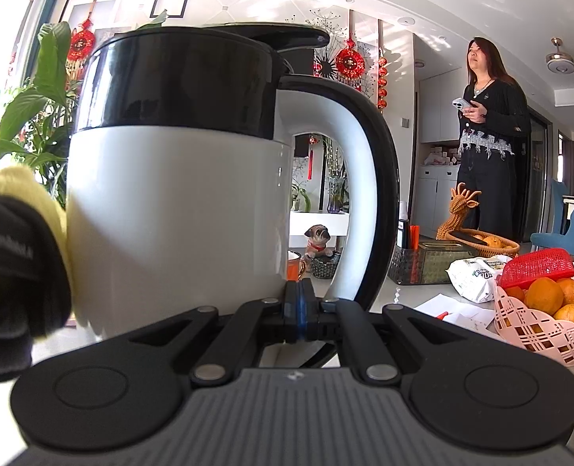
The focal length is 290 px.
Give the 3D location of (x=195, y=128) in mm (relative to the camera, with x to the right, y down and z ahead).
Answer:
(-35, -40, 105)

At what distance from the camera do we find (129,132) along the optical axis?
0.099 metres

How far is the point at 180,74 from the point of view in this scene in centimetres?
9.9

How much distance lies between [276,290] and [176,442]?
0.300 ft

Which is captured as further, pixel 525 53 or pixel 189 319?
pixel 525 53

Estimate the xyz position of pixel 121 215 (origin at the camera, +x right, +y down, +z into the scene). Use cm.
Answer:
(-6.2, -0.6, 9.8)

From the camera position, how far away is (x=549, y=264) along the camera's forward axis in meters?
0.332

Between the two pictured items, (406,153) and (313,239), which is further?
(406,153)

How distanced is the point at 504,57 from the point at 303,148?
2.931m

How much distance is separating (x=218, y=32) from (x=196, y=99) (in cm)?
3.2

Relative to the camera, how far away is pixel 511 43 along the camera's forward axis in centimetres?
216.9

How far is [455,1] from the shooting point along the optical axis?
188.6 centimetres

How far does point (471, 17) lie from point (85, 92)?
3.538m

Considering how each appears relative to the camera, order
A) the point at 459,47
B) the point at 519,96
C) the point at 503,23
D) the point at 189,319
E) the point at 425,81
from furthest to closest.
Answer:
the point at 425,81 > the point at 459,47 > the point at 503,23 > the point at 519,96 > the point at 189,319

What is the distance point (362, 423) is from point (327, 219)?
2.322 metres

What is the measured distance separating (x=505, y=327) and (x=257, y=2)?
2.831m

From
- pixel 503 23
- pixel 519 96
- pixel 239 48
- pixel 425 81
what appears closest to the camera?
pixel 239 48

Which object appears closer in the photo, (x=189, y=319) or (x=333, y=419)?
(x=333, y=419)

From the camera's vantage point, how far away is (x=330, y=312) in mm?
100

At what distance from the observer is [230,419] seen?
0.045m

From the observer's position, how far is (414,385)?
52 mm

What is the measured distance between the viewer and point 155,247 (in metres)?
0.102

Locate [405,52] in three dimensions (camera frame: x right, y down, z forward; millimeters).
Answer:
(1197, -1839, 2451)
